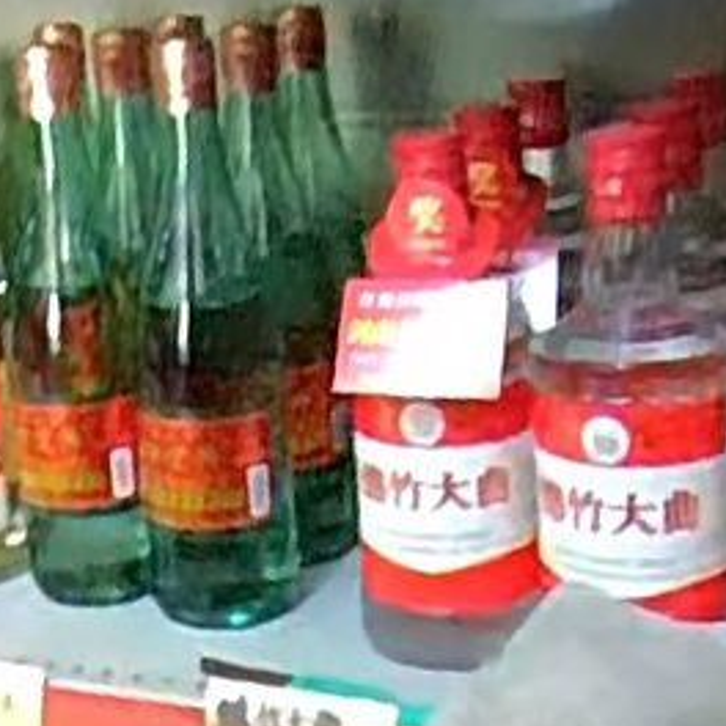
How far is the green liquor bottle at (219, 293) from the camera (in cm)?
72.2
